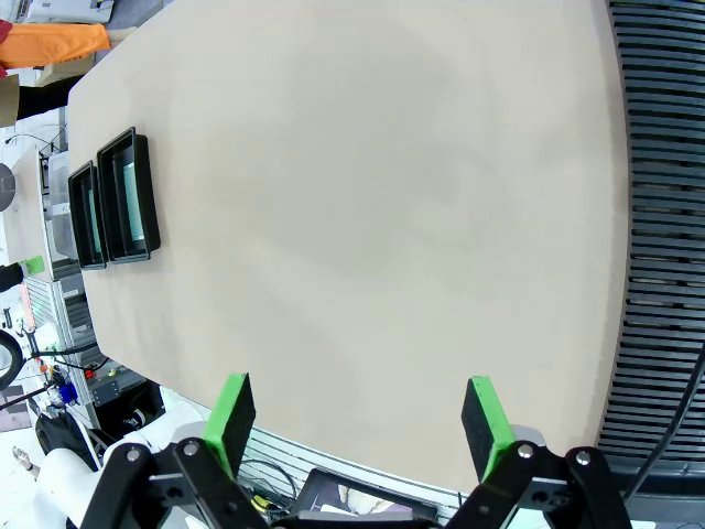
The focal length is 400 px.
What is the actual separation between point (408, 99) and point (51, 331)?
1834 millimetres

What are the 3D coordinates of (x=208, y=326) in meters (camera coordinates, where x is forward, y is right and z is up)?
(0.500, -0.191, -0.069)

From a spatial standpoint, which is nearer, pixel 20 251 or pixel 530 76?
pixel 530 76

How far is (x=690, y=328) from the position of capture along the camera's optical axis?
203mm

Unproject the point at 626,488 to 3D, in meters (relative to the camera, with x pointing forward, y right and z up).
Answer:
(0.225, 0.217, -0.169)

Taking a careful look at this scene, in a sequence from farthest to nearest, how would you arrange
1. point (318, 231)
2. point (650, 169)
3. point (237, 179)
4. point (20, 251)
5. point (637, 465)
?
point (20, 251), point (237, 179), point (318, 231), point (637, 465), point (650, 169)

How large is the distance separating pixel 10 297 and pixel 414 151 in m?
2.748

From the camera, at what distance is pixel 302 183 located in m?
0.369

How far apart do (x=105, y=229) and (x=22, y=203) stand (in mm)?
1493

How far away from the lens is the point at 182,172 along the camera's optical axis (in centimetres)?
46.2

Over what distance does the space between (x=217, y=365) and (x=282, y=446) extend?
0.942ft

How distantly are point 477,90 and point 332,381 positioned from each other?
0.312 meters

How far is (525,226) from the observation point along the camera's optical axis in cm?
27.3

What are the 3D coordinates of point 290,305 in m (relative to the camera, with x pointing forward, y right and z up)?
(0.413, -0.065, -0.032)

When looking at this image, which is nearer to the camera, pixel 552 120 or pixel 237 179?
pixel 552 120

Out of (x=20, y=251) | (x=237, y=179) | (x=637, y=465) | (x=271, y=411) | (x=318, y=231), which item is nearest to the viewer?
(x=637, y=465)

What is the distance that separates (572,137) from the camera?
23.9 cm

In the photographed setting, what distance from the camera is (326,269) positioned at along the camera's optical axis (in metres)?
0.377

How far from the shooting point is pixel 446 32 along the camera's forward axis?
0.869 ft

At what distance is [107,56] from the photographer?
1.723ft

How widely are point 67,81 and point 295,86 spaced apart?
2.621 m

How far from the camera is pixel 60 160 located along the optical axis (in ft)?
4.766

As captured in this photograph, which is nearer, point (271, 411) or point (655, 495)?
point (655, 495)
